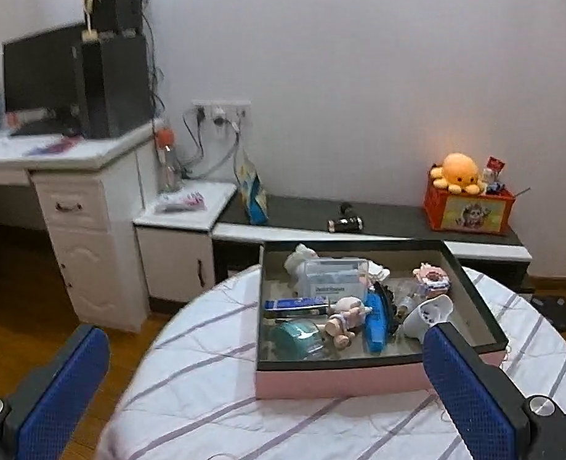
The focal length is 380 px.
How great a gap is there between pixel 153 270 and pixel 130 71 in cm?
76.6

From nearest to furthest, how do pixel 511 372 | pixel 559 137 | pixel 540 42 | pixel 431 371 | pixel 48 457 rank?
pixel 48 457 < pixel 431 371 < pixel 511 372 < pixel 540 42 < pixel 559 137

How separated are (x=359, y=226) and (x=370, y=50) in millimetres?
660

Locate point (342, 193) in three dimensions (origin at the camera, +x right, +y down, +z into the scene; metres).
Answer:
(0.248, -0.150, 1.561)

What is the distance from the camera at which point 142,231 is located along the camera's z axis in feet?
4.342

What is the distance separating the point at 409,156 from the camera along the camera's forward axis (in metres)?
1.453

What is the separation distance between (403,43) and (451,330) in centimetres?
141.7

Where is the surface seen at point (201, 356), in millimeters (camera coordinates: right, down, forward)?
(-94, 147, 418)

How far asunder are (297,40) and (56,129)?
1.041 metres

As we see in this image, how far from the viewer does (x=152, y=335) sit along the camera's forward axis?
1.399 meters

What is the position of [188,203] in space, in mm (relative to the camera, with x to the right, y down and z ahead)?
(-355, -98, 1390)

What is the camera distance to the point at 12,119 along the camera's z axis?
1.565 metres

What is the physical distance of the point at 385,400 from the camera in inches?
14.42

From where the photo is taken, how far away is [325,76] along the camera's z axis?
1357 mm

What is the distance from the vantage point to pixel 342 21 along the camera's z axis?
1247 mm

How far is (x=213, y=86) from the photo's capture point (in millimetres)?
1427

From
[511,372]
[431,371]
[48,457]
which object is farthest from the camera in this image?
[511,372]

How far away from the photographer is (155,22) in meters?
1.321

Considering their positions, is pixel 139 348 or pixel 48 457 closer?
pixel 48 457

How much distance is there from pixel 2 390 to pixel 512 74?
7.571ft

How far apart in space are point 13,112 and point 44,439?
1.887m

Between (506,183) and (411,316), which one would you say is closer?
(411,316)

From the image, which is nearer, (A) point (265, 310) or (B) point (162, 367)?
(B) point (162, 367)
